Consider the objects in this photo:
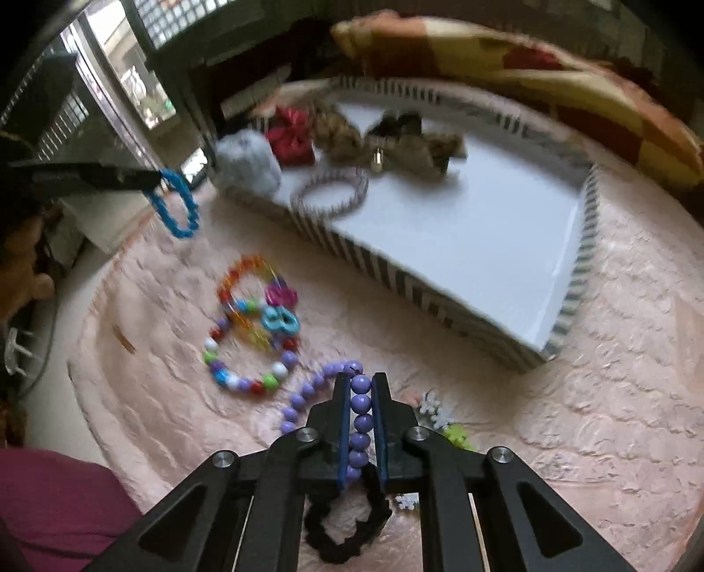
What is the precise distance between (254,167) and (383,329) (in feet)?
0.543

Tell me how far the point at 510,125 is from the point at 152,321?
1.274 feet

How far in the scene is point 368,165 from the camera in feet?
0.693

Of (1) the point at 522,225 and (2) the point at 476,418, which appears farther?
(1) the point at 522,225

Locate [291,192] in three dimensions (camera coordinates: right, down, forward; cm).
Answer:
(-5.5, -10.3, 21.7)

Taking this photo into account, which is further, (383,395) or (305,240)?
(305,240)

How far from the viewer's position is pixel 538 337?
0.131m

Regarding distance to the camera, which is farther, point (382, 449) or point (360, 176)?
point (360, 176)

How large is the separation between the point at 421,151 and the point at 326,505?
0.789 feet

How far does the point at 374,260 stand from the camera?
0.143 meters

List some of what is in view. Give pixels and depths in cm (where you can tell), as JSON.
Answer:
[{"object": "tray", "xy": [396, 282], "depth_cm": 14.7}, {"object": "black scrunchie", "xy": [347, 528], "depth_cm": 11.4}, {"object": "blue bracelet", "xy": [175, 206]}, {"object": "purple bead bracelet", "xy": [361, 423]}]

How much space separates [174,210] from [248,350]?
21.5 cm

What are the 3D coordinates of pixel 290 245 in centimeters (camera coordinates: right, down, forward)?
(-4.8, -4.9, 19.3)

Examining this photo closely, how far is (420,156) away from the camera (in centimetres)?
18.1

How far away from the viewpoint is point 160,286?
0.205m

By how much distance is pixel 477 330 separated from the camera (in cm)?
12.6

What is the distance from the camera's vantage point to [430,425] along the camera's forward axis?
13.1 cm

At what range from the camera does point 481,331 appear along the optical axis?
0.125m
